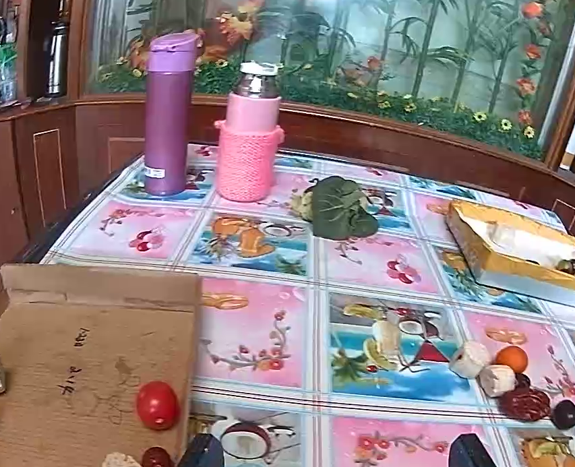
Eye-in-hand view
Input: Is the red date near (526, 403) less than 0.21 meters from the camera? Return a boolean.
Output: False
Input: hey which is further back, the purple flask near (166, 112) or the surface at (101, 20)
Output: The more distant is the surface at (101, 20).
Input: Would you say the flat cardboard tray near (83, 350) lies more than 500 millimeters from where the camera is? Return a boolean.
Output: False
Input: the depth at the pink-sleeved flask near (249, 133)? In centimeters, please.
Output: Around 52.4 centimeters.
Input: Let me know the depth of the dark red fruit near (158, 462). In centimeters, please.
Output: It's roughly 19.8 centimeters from the lens.
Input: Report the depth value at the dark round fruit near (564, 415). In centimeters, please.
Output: The camera is 26.4 centimeters from the dark round fruit near (564, 415).
